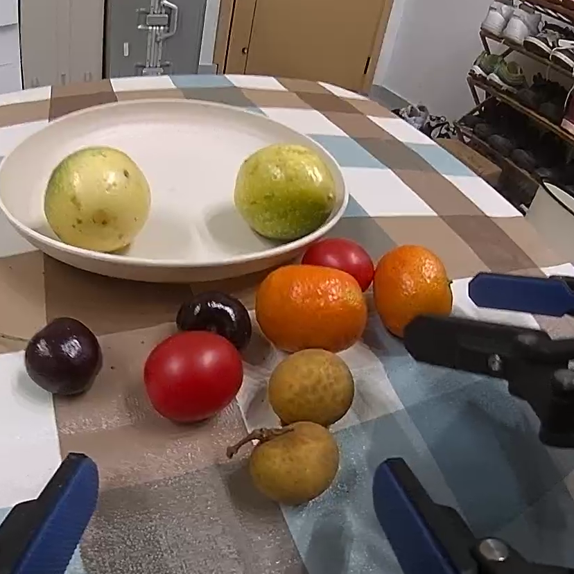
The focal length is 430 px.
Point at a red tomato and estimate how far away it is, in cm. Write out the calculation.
Pixel: (193, 372)
Edge pixels: (147, 394), (239, 355)
Apparent size = √((239 - 147)² + (394 - 355)²) = 100 px
Physical size ≈ 3.7 cm
Distance from the camera = focal length × physical size / apparent size = 430 × 3.7 / 100 = 15.9 cm
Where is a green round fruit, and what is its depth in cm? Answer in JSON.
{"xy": [97, 194], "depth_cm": 18.4}
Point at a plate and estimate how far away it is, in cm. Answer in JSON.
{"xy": [189, 147], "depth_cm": 31.0}
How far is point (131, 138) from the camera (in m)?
0.31
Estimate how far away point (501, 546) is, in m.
0.07
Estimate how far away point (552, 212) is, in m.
1.01
